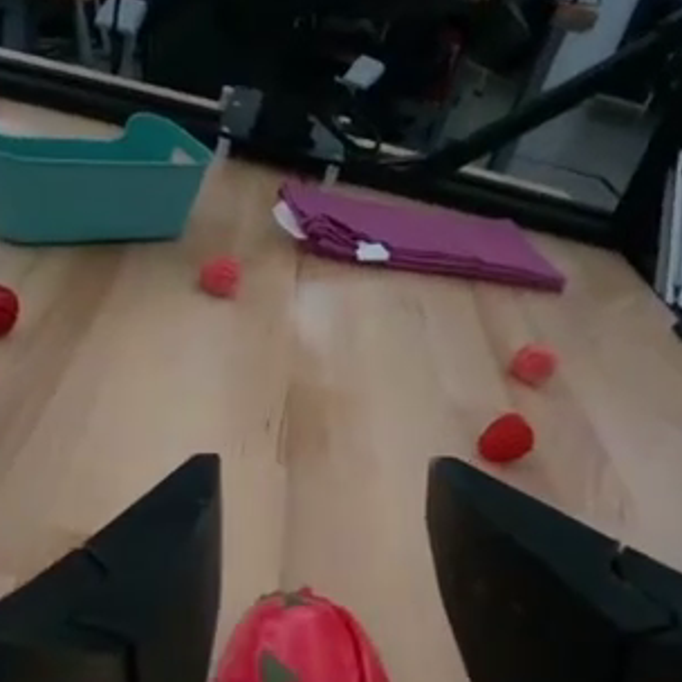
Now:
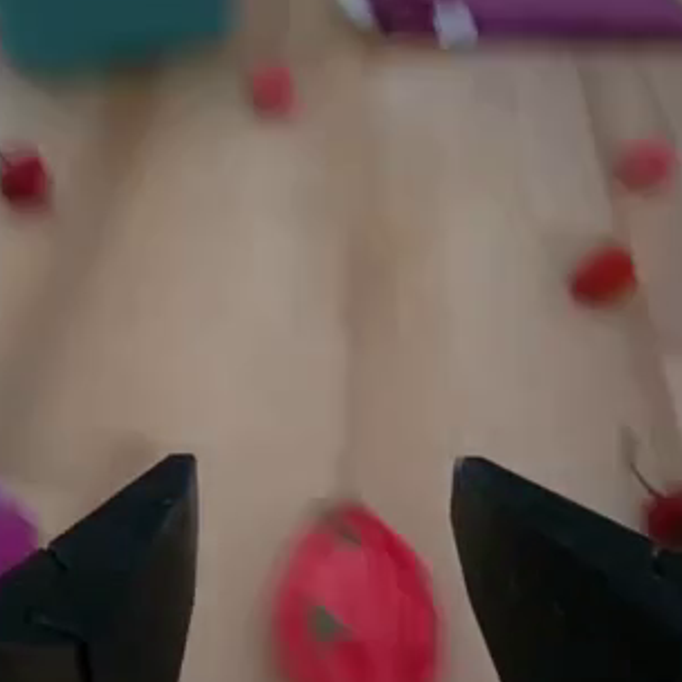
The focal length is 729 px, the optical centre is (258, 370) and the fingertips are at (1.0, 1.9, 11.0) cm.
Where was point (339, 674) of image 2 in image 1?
out of view
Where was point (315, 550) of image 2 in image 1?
[270, 616]
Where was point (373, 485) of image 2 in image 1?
[315, 585]
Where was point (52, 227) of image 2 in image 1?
[14, 352]
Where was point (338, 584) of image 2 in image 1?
[294, 636]
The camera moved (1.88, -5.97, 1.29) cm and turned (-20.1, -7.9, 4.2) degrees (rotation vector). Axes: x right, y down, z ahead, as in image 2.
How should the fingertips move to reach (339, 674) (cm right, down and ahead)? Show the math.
In image 1: out of view, so can't triangulate
Estimated depth: about 19.3 cm
Right of the camera = (x - centre x) * depth / focal length = (339 - 258) * 19.3 / 729 = 2.1 cm
Down from the camera = (y - centre y) * depth / focal length = (674 - 370) * 19.3 / 729 = 8.0 cm
Offset = (right, down, depth) - fingertips = (2.1, 8.0, 19.3) - (1.0, 1.9, 11.0) = (1.1, 6.1, 8.3) cm
If I closed now, would that point be between the fingertips? no
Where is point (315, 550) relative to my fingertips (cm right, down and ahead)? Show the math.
In image 1: (270, 616)
Lens distortion: small
Without the rotation = (270, 616) rotated by (20.1, 7.9, -4.2) degrees = (377, 348)
Parallax in y = 348 - 550 = -202 px
Pixels from centre = 348 - 370 = -22 px
Depth = (focal length * move down - pixels from centre * move ahead) / parallax = (729 * (-5.97) - (-22) * 1.29) / (-202) = (-4352.13 - (-28.38)) / (-202) = -4323.75 / (-202) = 21.4 cm
Right of the camera = (x - centre x) * depth / focal length = (315 - 258) * 21.4 / 729 = 1.7 cm
Down from the camera = (y - centre y) * depth / focal length = (550 - 370) * 21.4 / 729 = 5.3 cm
Offset = (right, down, depth) - fingertips = (1.7, 5.3, 21.4) - (1.0, 1.9, 11.0) = (0.7, 3.4, 10.4) cm
If I closed now, would that point be between the fingertips? no
